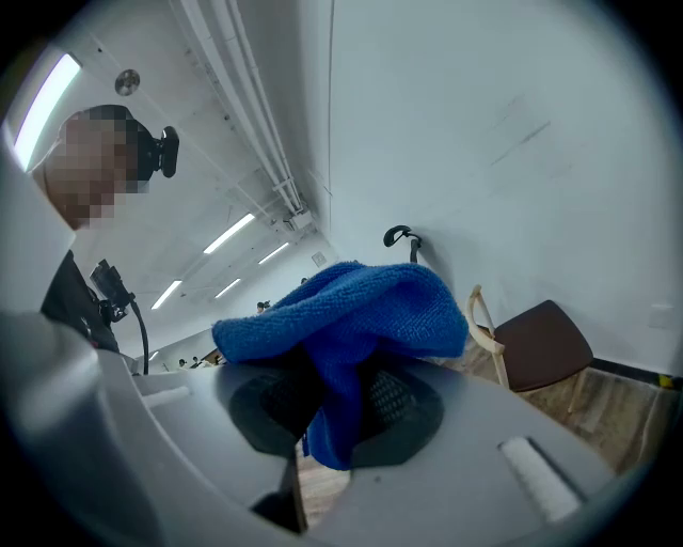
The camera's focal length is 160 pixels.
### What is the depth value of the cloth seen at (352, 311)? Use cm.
Its depth is about 7.7cm.

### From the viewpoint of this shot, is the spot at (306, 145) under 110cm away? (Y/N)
N

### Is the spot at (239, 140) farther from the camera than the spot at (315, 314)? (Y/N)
Y

